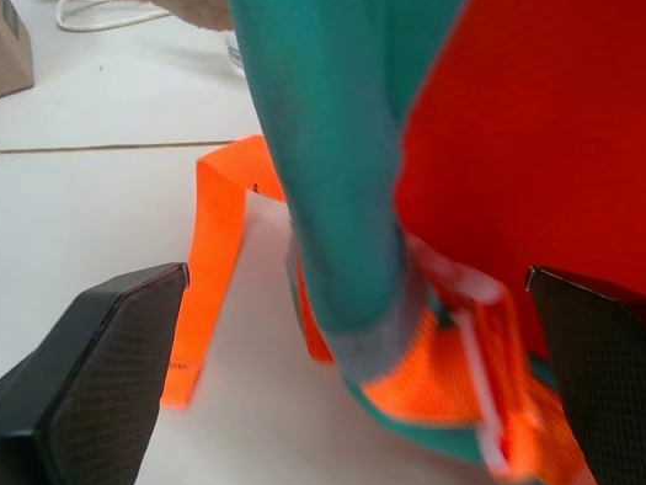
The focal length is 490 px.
Find the distance between the point at <54, 448> and the camera. Use cm. Answer in JSON. Answer: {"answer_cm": 5.6}
Find the distance between the point at <608, 284> and the camera. Use cm. Answer in JSON. Answer: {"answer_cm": 8.3}
Find the distance between the point at <108, 309> and the camera. Use cm. Answer in JSON. Answer: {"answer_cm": 7.0}
Find the distance between the point at <144, 315> and the camera. Use cm. Answer in JSON. Answer: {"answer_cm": 7.9}
